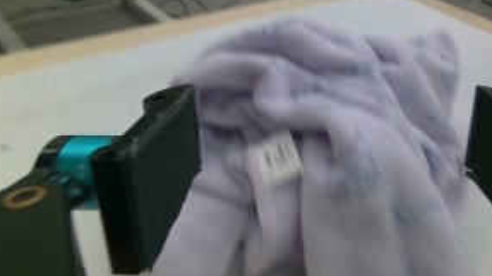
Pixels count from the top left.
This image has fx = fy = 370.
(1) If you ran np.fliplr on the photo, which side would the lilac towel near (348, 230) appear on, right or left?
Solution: left
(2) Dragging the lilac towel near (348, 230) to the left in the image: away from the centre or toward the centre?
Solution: toward the centre
